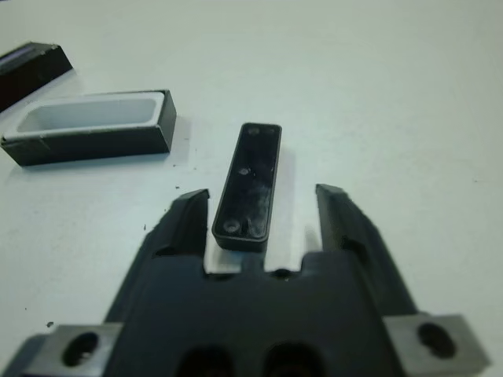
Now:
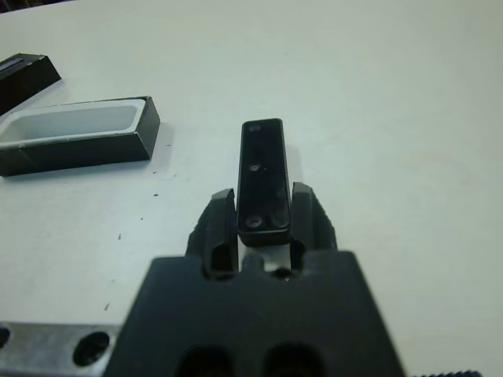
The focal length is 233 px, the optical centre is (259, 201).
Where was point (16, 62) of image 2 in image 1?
[28, 51]
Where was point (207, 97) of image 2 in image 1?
[222, 91]
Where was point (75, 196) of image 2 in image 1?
[97, 187]
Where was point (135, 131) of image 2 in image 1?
[157, 124]
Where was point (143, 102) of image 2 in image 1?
[162, 95]
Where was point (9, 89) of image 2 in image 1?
[22, 78]
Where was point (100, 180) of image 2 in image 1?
[120, 171]
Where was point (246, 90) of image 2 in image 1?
[260, 85]
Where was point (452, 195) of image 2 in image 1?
[464, 194]
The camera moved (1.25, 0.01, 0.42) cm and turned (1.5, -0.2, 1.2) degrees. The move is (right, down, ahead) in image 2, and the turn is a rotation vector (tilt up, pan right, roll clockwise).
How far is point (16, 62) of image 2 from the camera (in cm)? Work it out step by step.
Same point in image 1: (28, 51)
Lens distortion: too large to triangulate
Depth by eye ≈ 23.4 cm
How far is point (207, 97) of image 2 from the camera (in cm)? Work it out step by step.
Same point in image 1: (222, 91)
Lens distortion: small
With the camera's turn undone = (222, 91) rotated by (-1.5, 0.2, -1.2) degrees = (221, 99)
Parallax in x = 221 − 207 = 14 px
Pixels from centre = 221 − 259 = -38 px
Depth = (focal length × move right − pixels from centre × move ahead) / parallax = (233 × 1.25 − (-38) × 0.42) / 14 = (291.25 − (-15.96)) / 14 = 307.21 / 14 = 21.9 cm
